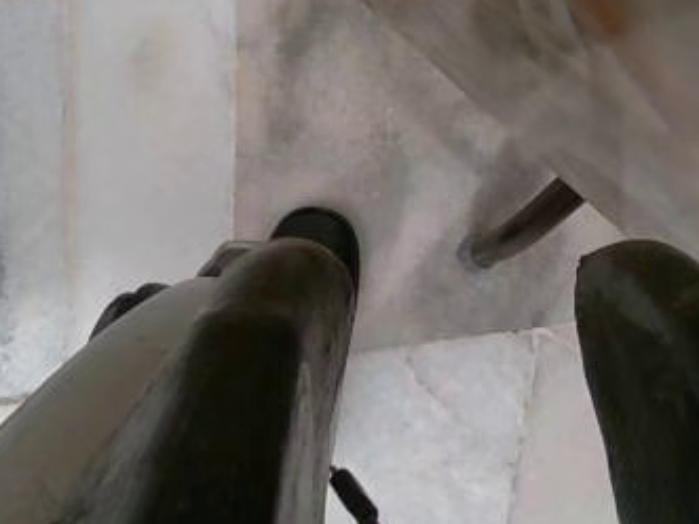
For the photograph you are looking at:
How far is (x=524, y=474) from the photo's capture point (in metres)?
0.66

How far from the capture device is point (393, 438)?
26.04 inches

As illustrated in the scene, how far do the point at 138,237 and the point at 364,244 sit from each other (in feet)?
0.55

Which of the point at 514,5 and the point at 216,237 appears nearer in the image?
the point at 514,5

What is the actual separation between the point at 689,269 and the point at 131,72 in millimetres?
585

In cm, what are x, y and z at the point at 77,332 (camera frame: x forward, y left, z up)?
(65.3, 20.2, -5.2)

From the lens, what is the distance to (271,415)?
0.219ft

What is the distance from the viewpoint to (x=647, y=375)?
0.08 metres

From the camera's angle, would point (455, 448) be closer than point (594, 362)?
No

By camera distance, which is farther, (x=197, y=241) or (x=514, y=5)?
(x=197, y=241)

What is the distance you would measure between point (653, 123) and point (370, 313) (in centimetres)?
43.4

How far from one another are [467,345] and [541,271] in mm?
79

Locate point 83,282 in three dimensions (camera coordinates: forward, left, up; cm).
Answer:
(64.7, 19.6, -1.4)

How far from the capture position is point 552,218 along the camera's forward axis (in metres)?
0.48

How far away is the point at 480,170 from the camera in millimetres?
624

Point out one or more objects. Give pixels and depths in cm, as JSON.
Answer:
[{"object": "pale marble floor", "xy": [161, 77], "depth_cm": 62.0}]

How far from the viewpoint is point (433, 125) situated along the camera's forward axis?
2.033ft

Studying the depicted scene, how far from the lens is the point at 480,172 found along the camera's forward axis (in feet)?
2.05
